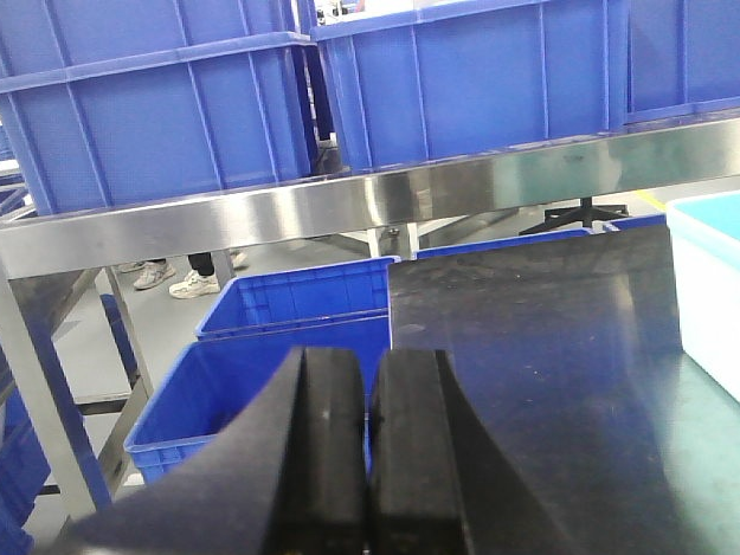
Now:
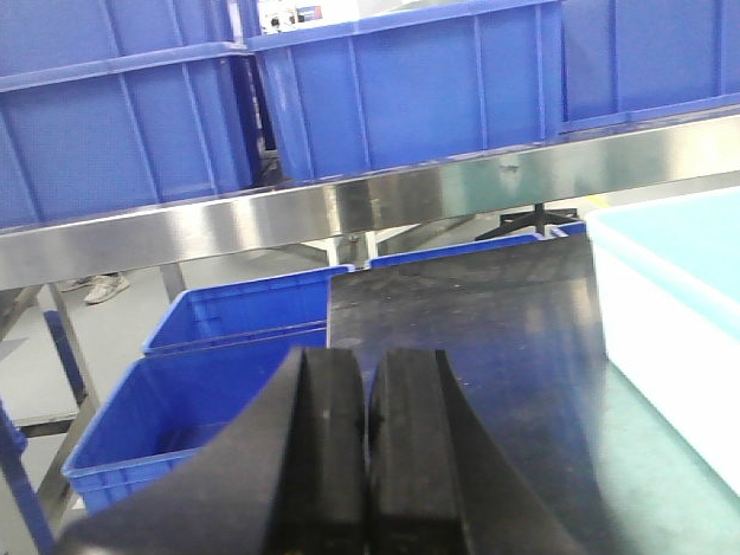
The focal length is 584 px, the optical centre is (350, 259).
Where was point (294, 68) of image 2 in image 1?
[355, 57]
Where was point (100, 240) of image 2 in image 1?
[166, 225]
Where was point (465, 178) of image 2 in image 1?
[525, 168]
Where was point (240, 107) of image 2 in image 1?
[301, 96]
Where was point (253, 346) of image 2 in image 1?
[302, 333]
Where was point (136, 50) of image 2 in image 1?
[204, 39]
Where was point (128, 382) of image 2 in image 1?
[182, 365]
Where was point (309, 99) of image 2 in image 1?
[370, 89]
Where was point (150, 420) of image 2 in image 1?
[202, 402]
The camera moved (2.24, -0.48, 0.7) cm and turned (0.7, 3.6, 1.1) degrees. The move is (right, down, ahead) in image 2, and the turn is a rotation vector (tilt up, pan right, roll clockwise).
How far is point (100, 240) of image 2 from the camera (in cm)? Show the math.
In image 1: (166, 225)
Lens distortion: small
Corrected for the turn = (166, 225) rotated by (-0.7, -3.6, -1.1) degrees = (124, 235)
Parallax in x = 124 − 100 = 24 px
Pixels from centre = 124 − 350 = -226 px
Depth = (focal length × move right − pixels from centre × move ahead) ÷ parallax = (584 × 2.24 − (-226) × 0.7) ÷ 24 = (1308.16 − (-158.2)) ÷ 24 = 1466.36 ÷ 24 = 61.1 cm
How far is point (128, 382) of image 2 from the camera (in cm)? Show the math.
In image 1: (182, 365)
Lens distortion: small
Corrected for the turn = (182, 365) rotated by (-0.7, -3.6, -1.1) degrees = (143, 378)
Parallax in x = 143 − 128 = 15 px
Pixels from centre = 143 − 350 = -207 px
Depth = (focal length × move right − pixels from centre × move ahead) ÷ parallax = (584 × 2.24 − (-207) × 0.7) ÷ 15 = (1308.16 − (-144.9)) ÷ 15 = 1453.06 ÷ 15 = 96.9 cm
